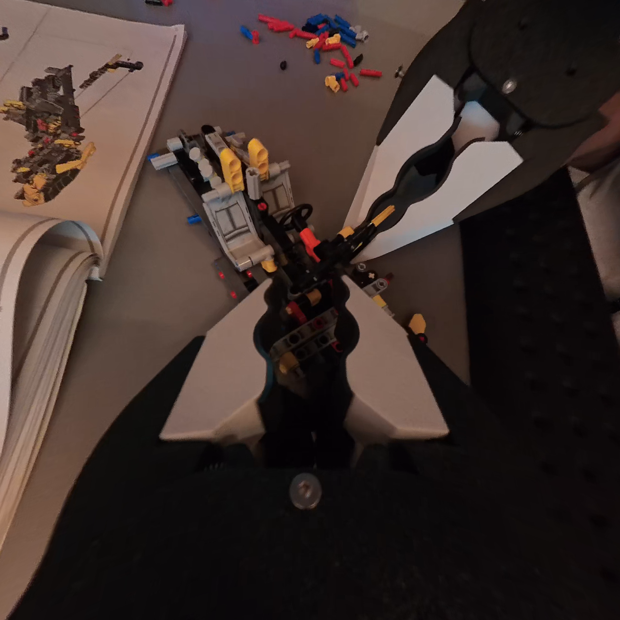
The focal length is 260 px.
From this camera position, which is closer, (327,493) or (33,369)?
(327,493)

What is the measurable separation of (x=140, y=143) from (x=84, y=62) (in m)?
0.11

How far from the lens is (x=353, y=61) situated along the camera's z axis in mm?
276

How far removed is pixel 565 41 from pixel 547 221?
12.7cm

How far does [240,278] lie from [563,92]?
185 millimetres

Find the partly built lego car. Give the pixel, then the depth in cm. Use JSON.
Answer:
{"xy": [234, 208], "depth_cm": 14.8}

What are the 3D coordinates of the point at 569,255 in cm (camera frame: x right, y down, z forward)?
(19.6, -4.1, 19.7)

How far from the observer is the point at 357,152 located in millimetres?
234

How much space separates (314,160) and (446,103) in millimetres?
112

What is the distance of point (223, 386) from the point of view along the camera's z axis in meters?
0.07

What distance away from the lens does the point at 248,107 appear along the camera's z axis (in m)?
0.23

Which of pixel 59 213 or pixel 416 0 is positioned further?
pixel 416 0

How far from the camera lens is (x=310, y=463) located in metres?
0.14

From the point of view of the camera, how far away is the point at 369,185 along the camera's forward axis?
0.518 feet

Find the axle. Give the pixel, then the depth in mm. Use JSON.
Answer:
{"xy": [382, 214], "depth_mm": 162}

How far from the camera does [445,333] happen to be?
0.18 m

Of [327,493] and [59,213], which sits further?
[59,213]

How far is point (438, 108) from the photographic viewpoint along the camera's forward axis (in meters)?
0.14

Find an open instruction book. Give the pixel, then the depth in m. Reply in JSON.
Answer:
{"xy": [67, 134], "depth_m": 0.195}

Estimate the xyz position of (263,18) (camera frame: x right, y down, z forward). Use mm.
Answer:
(-50, -314, 280)

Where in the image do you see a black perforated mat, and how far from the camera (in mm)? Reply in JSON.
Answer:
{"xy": [536, 335], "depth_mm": 169}
